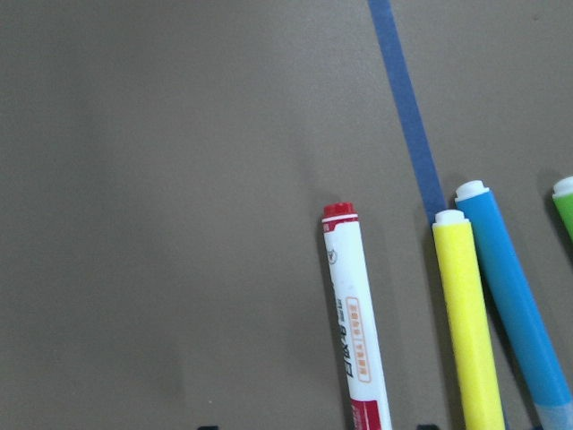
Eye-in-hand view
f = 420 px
1. From the spot at (x=565, y=137), how far is the spot at (x=158, y=178)? I need it in m. Leave out the unit.
0.185
2. From the spot at (x=128, y=209), how far is the spot at (x=348, y=274)? I need it in m. Leave out the unit.
0.098
3. From the spot at (x=89, y=165), how far is the spot at (x=4, y=147)? I need it in m. Leave out the unit.
0.038
4. Checking: how far is the spot at (x=565, y=137) from my camera right now? I need it in m. Leave out the unit.
0.190
5. the spot at (x=348, y=274) further than 0.13 meters from cam
(yes/no)
Yes
